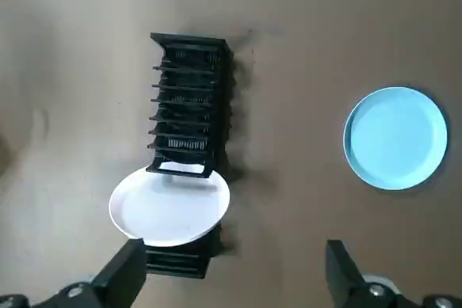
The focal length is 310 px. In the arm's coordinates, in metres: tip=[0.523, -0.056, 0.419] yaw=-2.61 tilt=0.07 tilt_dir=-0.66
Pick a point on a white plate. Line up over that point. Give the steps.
White plate: pixel (169, 207)
Spot straight below the gripper: (256, 153)
Gap right in the picture ≈ -0.139 m
Gap up in the picture ≈ -0.079 m
Picture right, in the arm's axes = (cos(yaw), sin(yaw)) = (cos(-2.61), sin(-2.61)) = (-0.862, -0.507)
Picture up, in the arm's axes = (-sin(yaw), cos(yaw)) = (0.507, -0.862)
Move = gap right · picture right + gap up · picture up = -0.139 · (-0.862, -0.507) + (-0.079) · (0.507, -0.862) = (0.080, 0.139) m
Goal = tip + move = (0.523, -0.056) + (0.080, 0.139) = (0.603, 0.083) m
Distance to move = √(0.080² + 0.139²) = 0.160 m
Already lined up (within 0.02 m)? 0.160 ≥ 0.02, so no
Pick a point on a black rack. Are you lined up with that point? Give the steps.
Black rack: pixel (189, 95)
Spot straight below the gripper: (256, 153)
Gap right in the picture ≈ -0.115 m
Gap up in the picture ≈ 0.105 m
Picture right, in the arm's axes = (cos(yaw), sin(yaw)) = (cos(-2.61), sin(-2.61)) = (-0.862, -0.507)
Picture up, in the arm's axes = (-sin(yaw), cos(yaw)) = (0.507, -0.862)
Move = gap right · picture right + gap up · picture up = -0.115 · (-0.862, -0.507) + 0.105 · (0.507, -0.862) = (0.152, -0.032) m
Goal = tip + move = (0.523, -0.056) + (0.152, -0.032) = (0.675, -0.088) m
Distance to move = √(0.152² + (-0.032)²) = 0.155 m
Lined up (within 0.02 m)? 0.155 ≥ 0.02, so no
